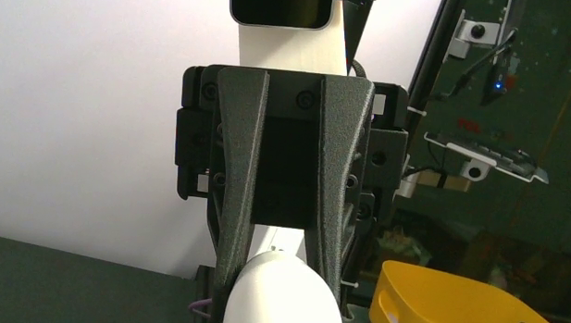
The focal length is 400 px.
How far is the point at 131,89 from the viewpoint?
69.1 cm

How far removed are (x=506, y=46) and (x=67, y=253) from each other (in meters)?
0.784

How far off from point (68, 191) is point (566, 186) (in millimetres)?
3359

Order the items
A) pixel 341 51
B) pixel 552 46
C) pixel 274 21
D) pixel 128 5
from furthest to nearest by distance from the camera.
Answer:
pixel 552 46
pixel 128 5
pixel 341 51
pixel 274 21

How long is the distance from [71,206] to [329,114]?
72.2cm

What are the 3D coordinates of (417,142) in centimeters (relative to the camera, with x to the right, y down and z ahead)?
(24.9, -3.6, 78.4)

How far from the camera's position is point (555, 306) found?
3.364 metres

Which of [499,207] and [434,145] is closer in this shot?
[434,145]

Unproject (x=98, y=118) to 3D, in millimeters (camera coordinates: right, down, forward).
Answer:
(-336, -76, 695)

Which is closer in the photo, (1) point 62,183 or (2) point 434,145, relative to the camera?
(1) point 62,183

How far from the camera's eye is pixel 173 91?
2.307 feet

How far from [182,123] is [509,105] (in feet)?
9.969

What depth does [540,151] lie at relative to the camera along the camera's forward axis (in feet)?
9.605

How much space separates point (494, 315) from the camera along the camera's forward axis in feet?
2.843

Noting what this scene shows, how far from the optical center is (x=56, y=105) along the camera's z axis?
67.7cm

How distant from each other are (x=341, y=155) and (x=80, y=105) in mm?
673

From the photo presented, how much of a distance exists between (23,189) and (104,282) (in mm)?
241

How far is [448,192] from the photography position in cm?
298.0

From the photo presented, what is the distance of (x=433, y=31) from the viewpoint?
2.428 ft

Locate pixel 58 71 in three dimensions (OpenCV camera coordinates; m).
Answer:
(-0.395, -0.156, 0.662)

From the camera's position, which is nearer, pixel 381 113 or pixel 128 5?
pixel 381 113

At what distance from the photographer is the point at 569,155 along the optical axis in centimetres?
297.0

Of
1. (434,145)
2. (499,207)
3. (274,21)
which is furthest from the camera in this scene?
(499,207)
